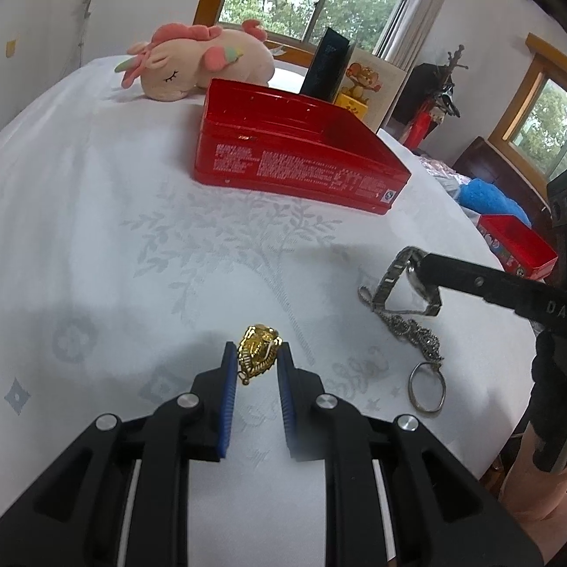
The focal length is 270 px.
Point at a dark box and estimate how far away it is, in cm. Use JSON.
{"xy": [323, 66], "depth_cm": 36.8}
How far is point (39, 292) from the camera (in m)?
0.149
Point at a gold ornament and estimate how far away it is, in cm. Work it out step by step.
Pixel: (258, 356)
Opposite edges: (244, 385), (267, 326)
Size in pixels = sqrt((267 - 244)**2 + (385 - 326)**2) = 63 px
Actual size ~ 3.0 cm
Distance from the camera = focal length * actual size / size in pixels = 270 * 3.0 / 63 = 12.9 cm
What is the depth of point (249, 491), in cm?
11.7
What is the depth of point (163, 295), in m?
0.175
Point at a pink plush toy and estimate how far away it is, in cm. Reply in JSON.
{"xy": [199, 61], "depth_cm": 32.7}
